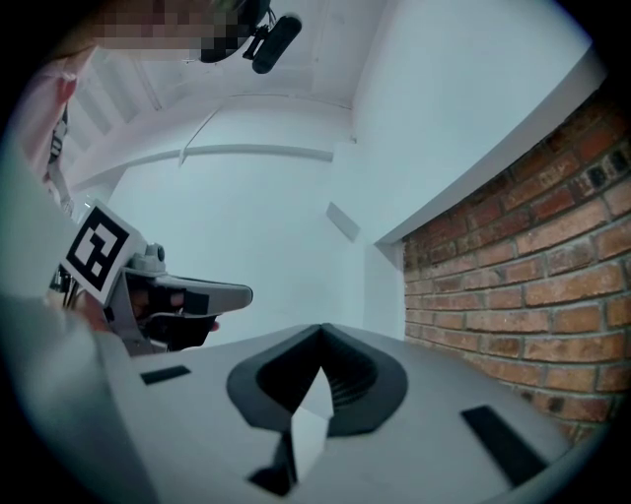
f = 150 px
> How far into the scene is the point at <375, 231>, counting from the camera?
26.4 inches
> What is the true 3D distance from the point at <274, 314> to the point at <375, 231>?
24.6 inches
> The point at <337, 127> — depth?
43.4 inches
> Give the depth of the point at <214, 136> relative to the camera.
36.2 inches
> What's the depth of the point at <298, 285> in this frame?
28.8 inches
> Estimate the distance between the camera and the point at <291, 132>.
39.7 inches
